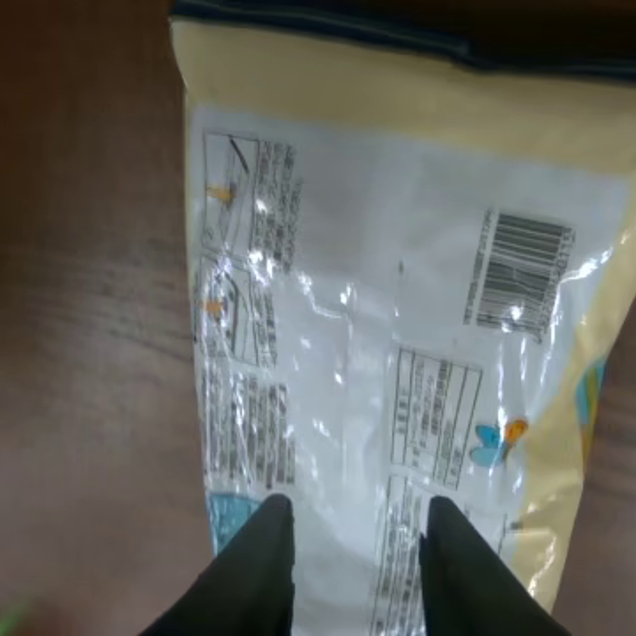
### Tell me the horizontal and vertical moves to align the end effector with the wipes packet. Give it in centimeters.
right by 1.7 centimeters and up by 4.4 centimeters

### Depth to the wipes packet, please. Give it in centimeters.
12.5 centimeters

